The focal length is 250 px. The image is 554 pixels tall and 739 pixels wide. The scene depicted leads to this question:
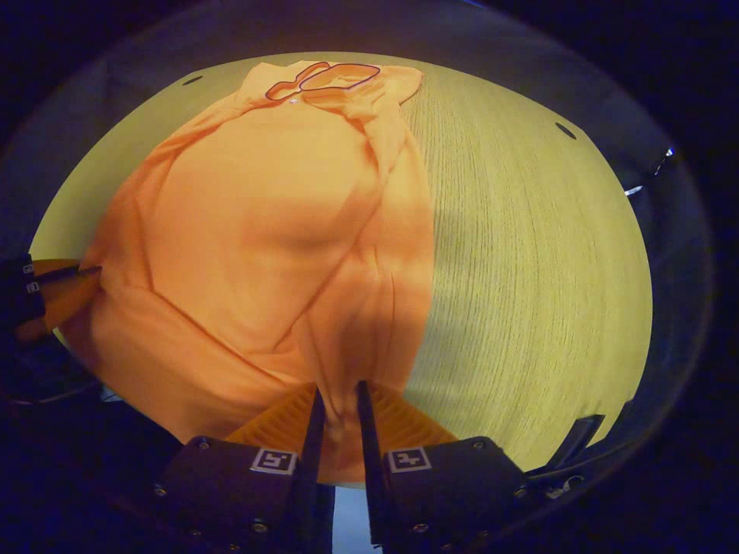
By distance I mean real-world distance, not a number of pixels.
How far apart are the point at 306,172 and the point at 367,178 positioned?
42mm

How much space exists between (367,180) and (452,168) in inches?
3.09

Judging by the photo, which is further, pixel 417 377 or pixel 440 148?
pixel 440 148

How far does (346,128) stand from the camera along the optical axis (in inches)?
7.18

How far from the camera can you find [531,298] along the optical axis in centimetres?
15.1

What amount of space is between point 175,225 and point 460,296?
0.200 metres

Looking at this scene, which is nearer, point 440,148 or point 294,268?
point 294,268

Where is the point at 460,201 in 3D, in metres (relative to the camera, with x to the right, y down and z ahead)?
(0.068, -0.063, 0.171)

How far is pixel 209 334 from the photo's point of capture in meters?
0.124

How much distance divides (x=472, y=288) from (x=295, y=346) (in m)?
0.110

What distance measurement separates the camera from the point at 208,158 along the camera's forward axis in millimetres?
159

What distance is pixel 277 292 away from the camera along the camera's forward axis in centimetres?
13.1

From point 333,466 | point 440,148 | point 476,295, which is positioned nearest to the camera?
point 333,466

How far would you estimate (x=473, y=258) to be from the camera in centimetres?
15.5

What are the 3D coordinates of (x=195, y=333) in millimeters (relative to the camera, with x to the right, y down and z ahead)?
(-104, 37, 123)

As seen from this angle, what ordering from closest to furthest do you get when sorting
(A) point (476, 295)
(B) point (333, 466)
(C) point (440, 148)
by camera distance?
1. (B) point (333, 466)
2. (A) point (476, 295)
3. (C) point (440, 148)

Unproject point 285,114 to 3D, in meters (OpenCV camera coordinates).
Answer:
(-0.072, -0.181, 0.187)

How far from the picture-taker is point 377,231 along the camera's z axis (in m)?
0.148

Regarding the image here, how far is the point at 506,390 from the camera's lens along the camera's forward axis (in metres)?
0.129

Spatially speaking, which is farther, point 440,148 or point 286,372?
point 440,148

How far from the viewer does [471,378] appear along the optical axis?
130 millimetres

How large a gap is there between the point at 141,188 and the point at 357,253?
0.209m

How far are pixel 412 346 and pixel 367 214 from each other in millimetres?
90
